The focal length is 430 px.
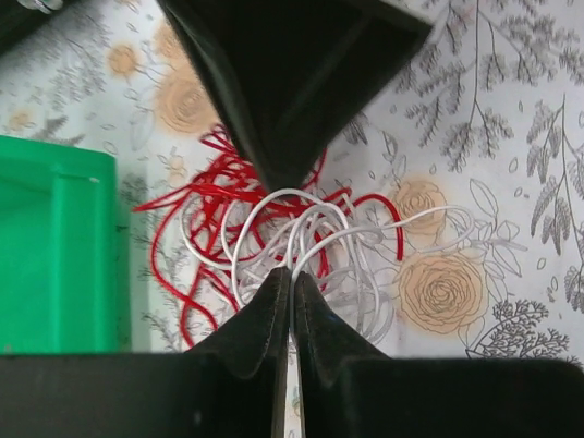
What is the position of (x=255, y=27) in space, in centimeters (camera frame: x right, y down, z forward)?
(-0.9, -4.8, 10.9)

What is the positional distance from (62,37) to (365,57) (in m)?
0.238

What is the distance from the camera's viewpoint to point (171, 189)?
9.54 inches

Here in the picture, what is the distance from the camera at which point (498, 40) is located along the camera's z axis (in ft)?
0.696

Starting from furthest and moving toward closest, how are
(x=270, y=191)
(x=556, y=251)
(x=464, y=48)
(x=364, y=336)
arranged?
(x=464, y=48), (x=556, y=251), (x=270, y=191), (x=364, y=336)

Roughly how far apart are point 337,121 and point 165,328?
151 millimetres

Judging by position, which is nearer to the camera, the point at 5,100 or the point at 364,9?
the point at 364,9

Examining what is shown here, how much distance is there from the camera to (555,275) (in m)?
0.190

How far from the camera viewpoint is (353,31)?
11.9cm

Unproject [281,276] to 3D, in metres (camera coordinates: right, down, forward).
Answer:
(-0.003, 0.018, 0.136)

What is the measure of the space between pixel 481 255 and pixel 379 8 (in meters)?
0.130

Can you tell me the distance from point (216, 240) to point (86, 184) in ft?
0.227

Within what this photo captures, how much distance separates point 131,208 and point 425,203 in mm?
162

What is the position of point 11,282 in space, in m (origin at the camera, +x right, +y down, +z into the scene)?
(-0.169, 0.038, 0.256)

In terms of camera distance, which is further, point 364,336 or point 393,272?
point 393,272

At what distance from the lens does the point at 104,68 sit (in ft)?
0.876

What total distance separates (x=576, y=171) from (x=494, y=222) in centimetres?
4.4

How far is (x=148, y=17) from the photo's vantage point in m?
0.265

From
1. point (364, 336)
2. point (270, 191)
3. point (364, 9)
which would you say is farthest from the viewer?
point (270, 191)

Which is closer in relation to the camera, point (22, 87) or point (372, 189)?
point (372, 189)

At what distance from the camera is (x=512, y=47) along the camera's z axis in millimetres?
210

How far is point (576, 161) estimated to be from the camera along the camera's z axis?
195 millimetres

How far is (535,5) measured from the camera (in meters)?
0.211
